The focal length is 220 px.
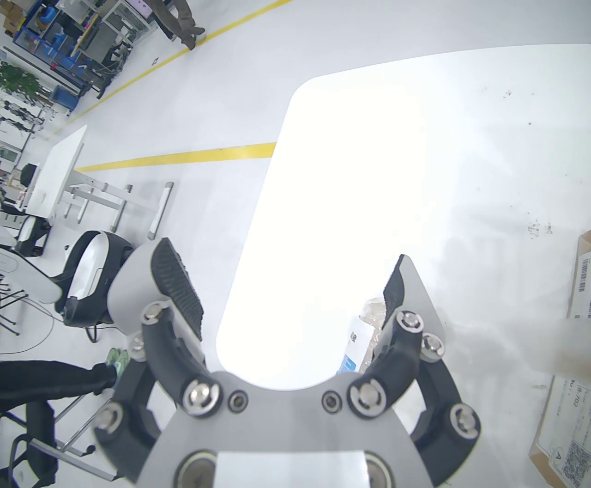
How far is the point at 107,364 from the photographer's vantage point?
1.47m

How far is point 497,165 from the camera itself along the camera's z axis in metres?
0.26

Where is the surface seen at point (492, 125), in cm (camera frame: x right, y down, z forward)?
(27.2, -16.2, 27.1)

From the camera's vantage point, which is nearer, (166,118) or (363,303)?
(363,303)

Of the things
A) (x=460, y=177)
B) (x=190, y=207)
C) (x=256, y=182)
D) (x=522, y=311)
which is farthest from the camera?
(x=190, y=207)

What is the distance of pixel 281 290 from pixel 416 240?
0.695 ft

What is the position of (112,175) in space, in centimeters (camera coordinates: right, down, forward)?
(-192.2, -77.8, 232.1)

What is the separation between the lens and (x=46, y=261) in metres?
2.76

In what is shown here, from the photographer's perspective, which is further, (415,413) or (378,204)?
(378,204)

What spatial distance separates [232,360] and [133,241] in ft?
6.03

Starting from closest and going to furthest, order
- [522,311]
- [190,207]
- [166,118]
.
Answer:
[522,311] < [190,207] < [166,118]

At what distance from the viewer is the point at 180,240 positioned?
1.50 m

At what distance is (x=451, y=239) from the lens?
0.880 ft

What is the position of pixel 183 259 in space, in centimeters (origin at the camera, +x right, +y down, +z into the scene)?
(-69.1, 8.1, 144.0)

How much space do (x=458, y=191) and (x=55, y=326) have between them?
3.37 meters

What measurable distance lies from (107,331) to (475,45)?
2.87 m

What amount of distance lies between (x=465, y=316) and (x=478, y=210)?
0.13 m

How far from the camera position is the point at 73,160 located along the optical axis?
116.0 centimetres

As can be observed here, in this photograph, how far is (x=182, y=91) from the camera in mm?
2057

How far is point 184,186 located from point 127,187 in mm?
892

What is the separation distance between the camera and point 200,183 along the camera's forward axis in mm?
1561

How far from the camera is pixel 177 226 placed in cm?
155.2

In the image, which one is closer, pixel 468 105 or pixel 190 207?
pixel 468 105
